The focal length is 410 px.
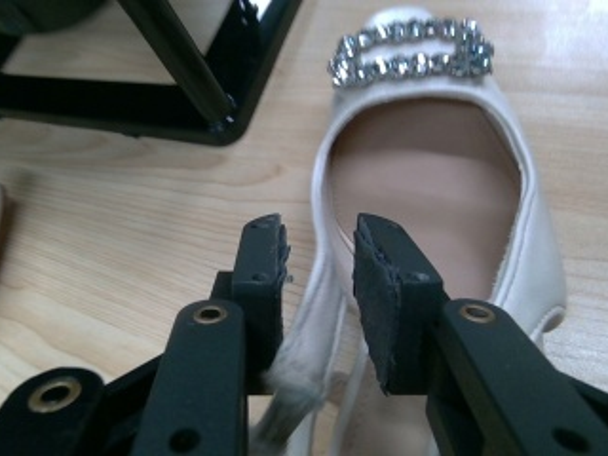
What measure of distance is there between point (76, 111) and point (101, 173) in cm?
4.6

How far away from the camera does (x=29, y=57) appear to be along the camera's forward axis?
300mm

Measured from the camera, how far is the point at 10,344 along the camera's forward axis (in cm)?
20.0

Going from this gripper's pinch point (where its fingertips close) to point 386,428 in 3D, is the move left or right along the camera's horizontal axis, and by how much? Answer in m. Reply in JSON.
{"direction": "right", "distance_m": 0.021}

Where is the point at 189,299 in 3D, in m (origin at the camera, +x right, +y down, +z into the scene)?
(-0.052, 0.032, 0.183)

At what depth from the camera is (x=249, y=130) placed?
8.37 inches

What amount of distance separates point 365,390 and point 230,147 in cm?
13.5

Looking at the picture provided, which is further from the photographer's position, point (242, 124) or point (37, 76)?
point (37, 76)

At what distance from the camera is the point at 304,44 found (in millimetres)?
227

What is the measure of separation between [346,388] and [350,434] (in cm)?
1.5

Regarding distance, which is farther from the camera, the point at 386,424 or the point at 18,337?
the point at 18,337

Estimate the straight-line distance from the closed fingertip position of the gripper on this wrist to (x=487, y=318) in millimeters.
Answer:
51

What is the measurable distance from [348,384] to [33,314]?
0.543 feet

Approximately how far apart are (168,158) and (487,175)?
6.17 inches

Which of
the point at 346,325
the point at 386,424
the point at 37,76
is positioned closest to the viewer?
the point at 386,424

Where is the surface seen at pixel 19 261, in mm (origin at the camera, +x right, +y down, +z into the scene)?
(-158, 18, 221)

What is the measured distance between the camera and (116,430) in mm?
60

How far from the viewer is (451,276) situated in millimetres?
147

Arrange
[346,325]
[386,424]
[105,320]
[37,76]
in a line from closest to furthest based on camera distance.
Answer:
[386,424] < [346,325] < [105,320] < [37,76]

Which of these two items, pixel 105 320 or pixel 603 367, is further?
pixel 105 320

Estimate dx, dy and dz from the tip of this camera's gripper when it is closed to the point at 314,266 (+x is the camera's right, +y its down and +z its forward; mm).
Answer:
(0, 9, 50)

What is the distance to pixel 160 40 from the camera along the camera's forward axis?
161 millimetres

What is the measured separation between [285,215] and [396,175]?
0.052m

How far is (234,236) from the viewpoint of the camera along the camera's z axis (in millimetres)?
190

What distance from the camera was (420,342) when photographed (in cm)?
7.7

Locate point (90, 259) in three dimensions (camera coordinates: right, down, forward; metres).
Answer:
(-0.110, 0.016, 0.208)

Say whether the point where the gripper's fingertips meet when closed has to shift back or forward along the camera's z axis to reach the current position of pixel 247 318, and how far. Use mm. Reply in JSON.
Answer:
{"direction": "back", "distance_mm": 36}
